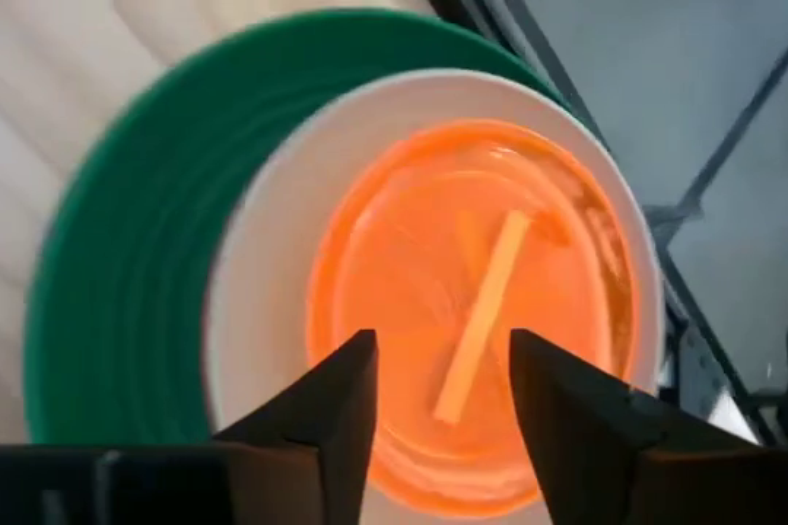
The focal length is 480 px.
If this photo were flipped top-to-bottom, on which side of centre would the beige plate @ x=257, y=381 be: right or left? left
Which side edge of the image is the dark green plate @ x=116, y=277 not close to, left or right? right
